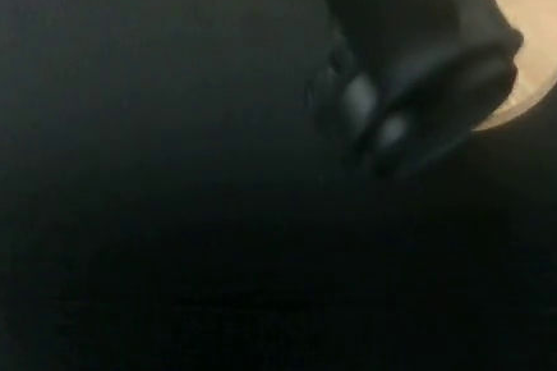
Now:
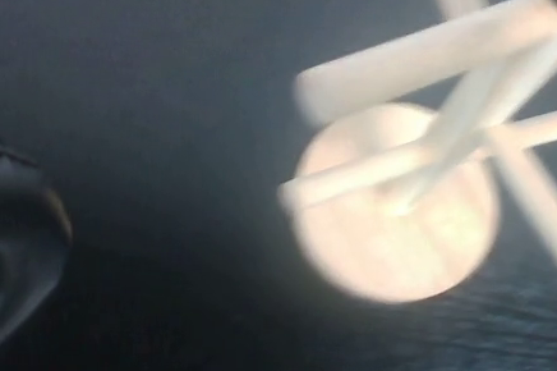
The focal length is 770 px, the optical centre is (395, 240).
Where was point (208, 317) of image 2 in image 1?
[265, 202]
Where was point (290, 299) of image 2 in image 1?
[342, 168]
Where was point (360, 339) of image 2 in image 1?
[422, 194]
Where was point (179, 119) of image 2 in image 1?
[208, 14]
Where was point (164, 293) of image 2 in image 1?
[220, 186]
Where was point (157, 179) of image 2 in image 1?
[198, 78]
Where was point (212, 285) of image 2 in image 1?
[264, 169]
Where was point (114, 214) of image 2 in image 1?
[165, 120]
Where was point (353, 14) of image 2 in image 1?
out of view
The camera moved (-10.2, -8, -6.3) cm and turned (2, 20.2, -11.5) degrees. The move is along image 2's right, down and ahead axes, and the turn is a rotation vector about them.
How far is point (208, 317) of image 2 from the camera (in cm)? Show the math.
In image 1: (265, 202)
Lens distortion: small
With the camera's turn undone = (265, 202) rotated by (-2, -20.2, 11.5) degrees = (-34, 167)
Parallax in x = -34 - 208 = -242 px
Pixels from centre = -34 - 395 = -429 px
Depth = (focal length × move right - pixels from centre × move ahead) / parallax = (770 × (-10.2) - (-429) × (-6.3)) / (-242) = (-7854 - 2702.7) / (-242) = -10556.7 / (-242) = 43.6 cm
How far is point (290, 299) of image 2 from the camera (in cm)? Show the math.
In image 1: (342, 168)
Lens distortion: small
With the camera's turn undone = (342, 168) rotated by (-2, -20.2, 11.5) degrees = (67, 151)
Parallax in x = 67 - 290 = -223 px
Pixels from centre = 67 - 395 = -328 px
Depth = (focal length × move right - pixels from centre × move ahead) / parallax = (770 × (-10.2) - (-328) × (-6.3)) / (-223) = (-7854 - 2066.4) / (-223) = -9920.4 / (-223) = 44.5 cm
